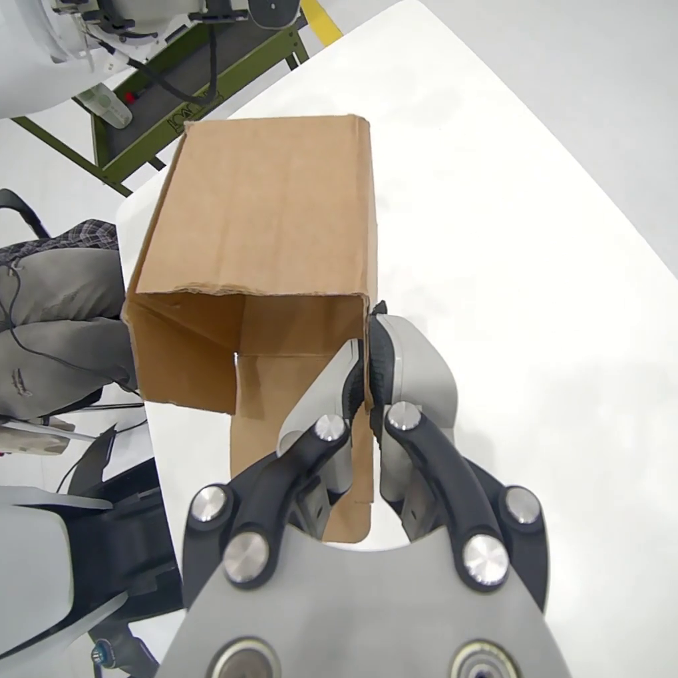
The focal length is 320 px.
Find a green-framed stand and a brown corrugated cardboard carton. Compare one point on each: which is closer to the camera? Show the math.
Green-framed stand: at (247, 50), depth ≈ 80.5 cm
Brown corrugated cardboard carton: at (255, 267), depth ≈ 11.0 cm
Comparison: 11.0 < 80.5
Answer: brown corrugated cardboard carton
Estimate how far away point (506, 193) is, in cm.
33.5
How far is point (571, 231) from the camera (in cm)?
30.7
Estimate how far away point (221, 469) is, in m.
0.374
